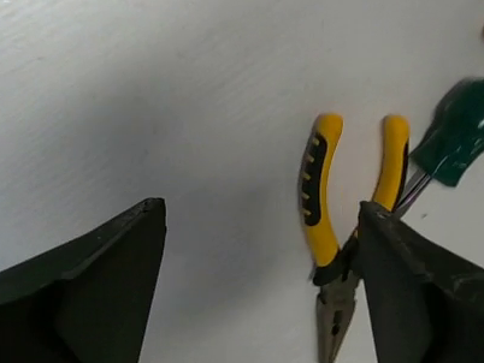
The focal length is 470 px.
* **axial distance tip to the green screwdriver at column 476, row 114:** 3.5in
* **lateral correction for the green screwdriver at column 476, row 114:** right
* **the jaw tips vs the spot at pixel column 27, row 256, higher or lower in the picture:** higher
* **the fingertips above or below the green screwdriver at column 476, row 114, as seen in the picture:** below
